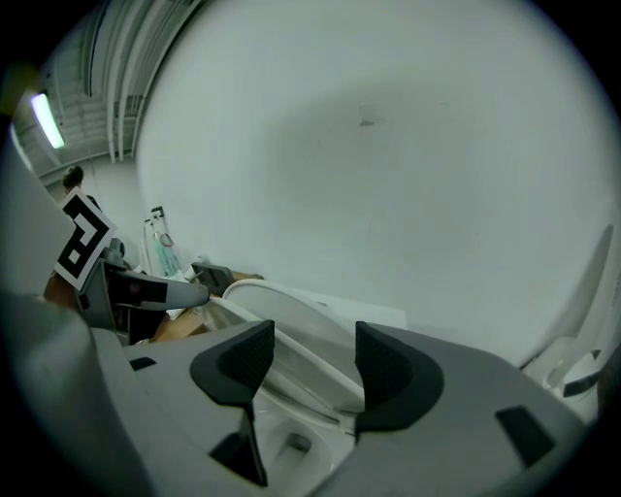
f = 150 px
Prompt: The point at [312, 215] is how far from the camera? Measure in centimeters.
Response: 35.2 centimeters, roughly.

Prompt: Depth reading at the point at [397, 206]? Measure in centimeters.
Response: I'd say 25.8 centimeters.

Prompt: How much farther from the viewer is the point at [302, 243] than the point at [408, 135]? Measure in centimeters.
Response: About 19.9 centimeters.

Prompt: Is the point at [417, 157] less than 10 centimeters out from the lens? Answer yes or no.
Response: No.

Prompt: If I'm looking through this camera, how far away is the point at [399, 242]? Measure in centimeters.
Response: The point at [399, 242] sits about 28.1 centimeters away.

